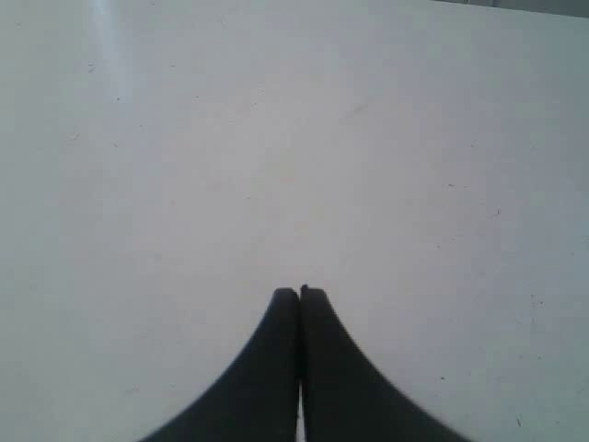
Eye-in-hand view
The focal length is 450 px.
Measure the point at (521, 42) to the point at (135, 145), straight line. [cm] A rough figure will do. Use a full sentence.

The point at (135, 145) lies at a distance from the point at (521, 42) of about 49cm.

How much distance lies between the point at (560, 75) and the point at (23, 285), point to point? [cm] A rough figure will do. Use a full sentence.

The straight-line distance between the point at (560, 75) and the point at (23, 285) is 55cm.

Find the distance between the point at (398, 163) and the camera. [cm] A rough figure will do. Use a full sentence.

As far as I can tell, the point at (398, 163) is 37cm from the camera.

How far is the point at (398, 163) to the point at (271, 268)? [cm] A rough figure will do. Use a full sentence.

The real-world distance between the point at (398, 163) and the point at (271, 268) is approximately 15cm.

